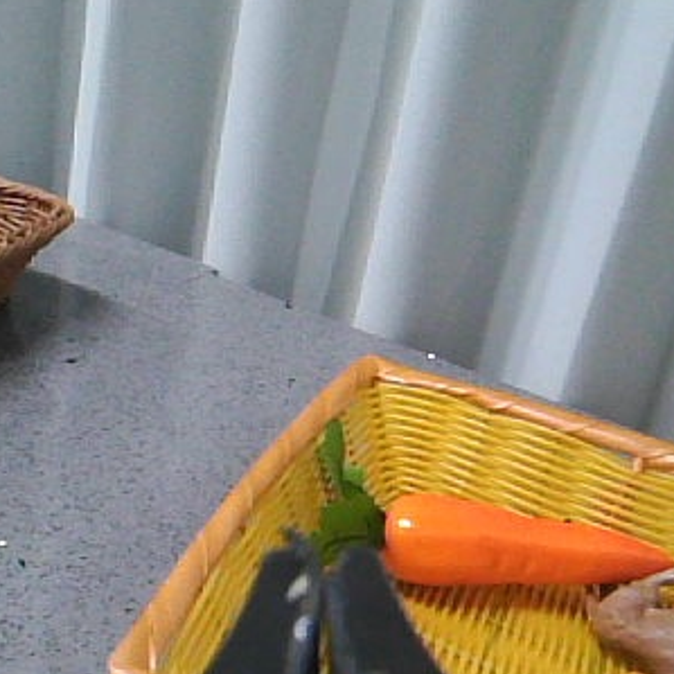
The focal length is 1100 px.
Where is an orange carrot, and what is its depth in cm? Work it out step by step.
Pixel: (440, 539)
Opposite edges: (384, 539), (641, 539)
Size in the image = 641 - 384 = 257 px
Physical size: about 12.5 cm
Distance from the camera = focal length * physical size / size in the image = 1100 * 12.5 / 257 = 53.5 cm
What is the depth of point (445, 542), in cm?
49.5
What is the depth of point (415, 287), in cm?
77.5
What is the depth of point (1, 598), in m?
0.465
